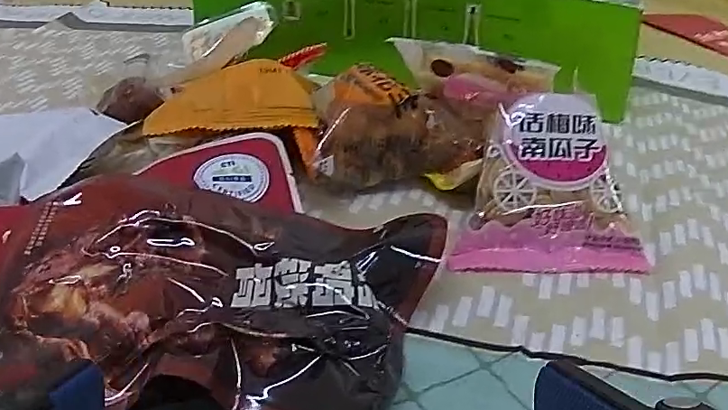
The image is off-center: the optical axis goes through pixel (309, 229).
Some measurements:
**Identify the dark red meat pouch and give its position relative to the camera as x, y, z in cm, using the axes x right, y down, z forward.**
[-1.1, 3.3, 18.9]

**What is the camera-relative position of the orange packet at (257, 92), in cm, with the axes x right, y down, z forward?**
[-2.7, -4.4, 28.0]

